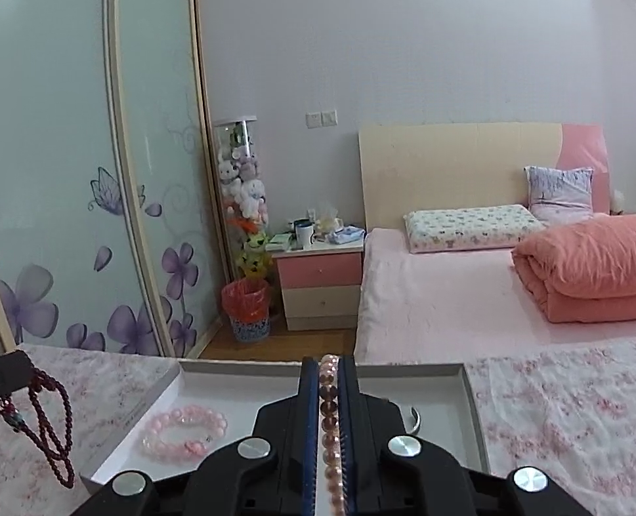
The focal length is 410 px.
1. From this vantage point, how far off is pixel 316,265 (m)?
2.04
2. Depth check: which is nearer the camera, pixel 492,197 or pixel 463,231?
pixel 463,231
3. Depth reading at pixel 94,249 (m)?
1.34
